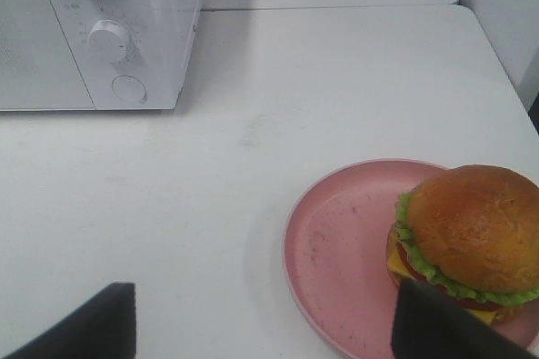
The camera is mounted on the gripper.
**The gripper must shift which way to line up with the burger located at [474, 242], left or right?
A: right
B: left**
A: right

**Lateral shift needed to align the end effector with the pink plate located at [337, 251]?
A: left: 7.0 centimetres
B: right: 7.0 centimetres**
B: right: 7.0 centimetres

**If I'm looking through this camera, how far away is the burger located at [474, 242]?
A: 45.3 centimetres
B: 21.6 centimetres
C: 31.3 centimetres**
C: 31.3 centimetres

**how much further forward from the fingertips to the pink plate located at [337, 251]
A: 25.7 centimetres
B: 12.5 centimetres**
A: 25.7 centimetres

